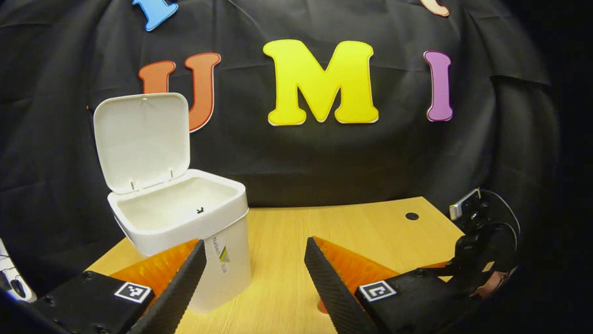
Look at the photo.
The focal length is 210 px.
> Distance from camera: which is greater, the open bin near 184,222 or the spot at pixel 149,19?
the spot at pixel 149,19
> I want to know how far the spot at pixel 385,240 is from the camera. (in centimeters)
54.1 centimeters
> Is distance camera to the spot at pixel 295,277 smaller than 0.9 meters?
yep
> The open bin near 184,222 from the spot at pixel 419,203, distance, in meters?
0.789 meters
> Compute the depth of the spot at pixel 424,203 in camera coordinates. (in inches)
27.3 inches
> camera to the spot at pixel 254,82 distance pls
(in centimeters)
56.2 centimeters
